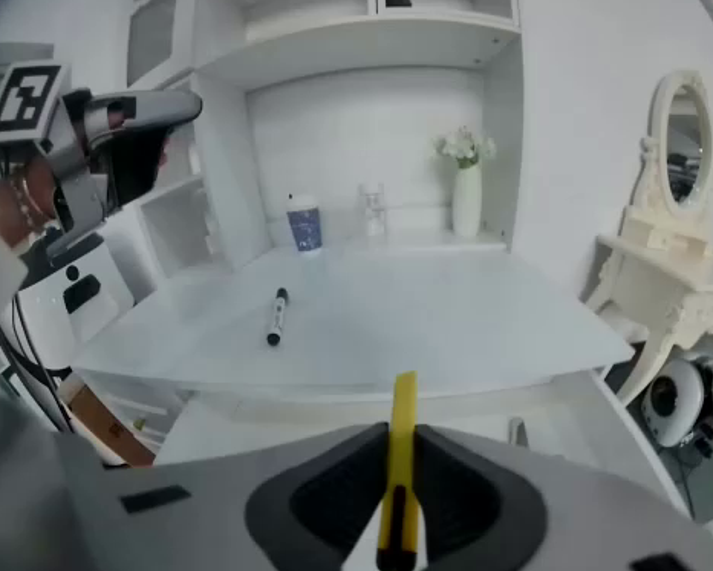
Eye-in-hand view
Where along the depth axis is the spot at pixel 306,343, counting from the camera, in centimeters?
Its depth is about 27.6 cm.
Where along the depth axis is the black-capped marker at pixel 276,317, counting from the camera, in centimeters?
Its depth is about 31.2 cm.
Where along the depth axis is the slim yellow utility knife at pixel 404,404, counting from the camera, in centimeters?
Its depth is about 10.2 cm.
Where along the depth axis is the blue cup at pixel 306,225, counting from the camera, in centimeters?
Its depth is about 57.7 cm.
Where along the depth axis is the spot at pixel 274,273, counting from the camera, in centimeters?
Its depth is about 53.0 cm.
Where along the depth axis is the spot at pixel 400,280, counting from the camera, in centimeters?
Its depth is about 39.5 cm.
